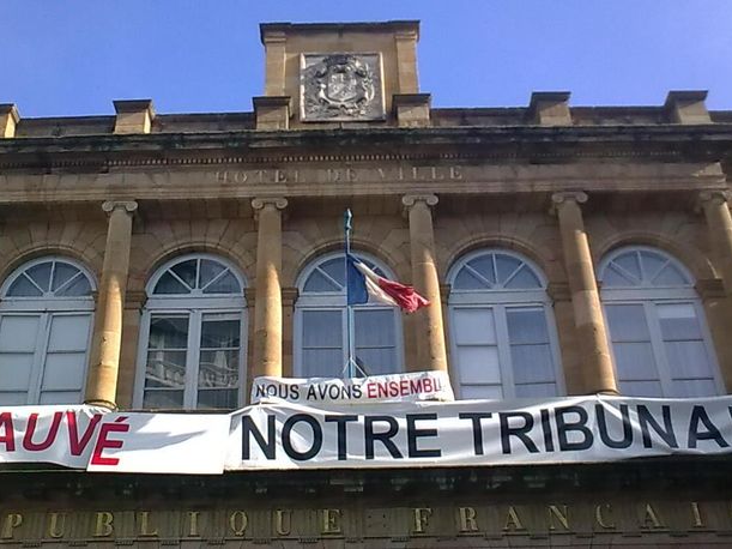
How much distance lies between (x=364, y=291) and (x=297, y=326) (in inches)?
56.3

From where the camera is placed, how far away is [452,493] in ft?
42.6

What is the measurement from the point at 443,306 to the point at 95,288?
5.90 meters

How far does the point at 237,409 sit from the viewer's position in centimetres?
1417

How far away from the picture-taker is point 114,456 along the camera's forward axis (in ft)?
42.5

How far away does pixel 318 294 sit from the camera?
1587 cm

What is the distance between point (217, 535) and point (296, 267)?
494 centimetres

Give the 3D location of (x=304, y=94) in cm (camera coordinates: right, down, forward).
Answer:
(-117, -345, 1784)

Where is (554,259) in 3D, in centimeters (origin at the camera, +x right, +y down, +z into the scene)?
(322, -26, 1610)

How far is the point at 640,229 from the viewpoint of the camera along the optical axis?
54.5ft

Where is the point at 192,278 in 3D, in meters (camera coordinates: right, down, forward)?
(-3.00, 0.07, 16.06)

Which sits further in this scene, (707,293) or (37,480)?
(707,293)

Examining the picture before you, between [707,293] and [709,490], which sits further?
[707,293]

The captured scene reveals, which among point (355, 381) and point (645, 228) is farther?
point (645, 228)

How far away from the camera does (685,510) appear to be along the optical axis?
42.9 feet

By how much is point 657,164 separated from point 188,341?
8.75 metres

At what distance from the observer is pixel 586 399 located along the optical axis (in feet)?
44.7

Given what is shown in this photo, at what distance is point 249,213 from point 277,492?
546 cm

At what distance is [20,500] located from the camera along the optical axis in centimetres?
1287

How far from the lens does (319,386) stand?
13.8m

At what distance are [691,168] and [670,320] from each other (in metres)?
2.89
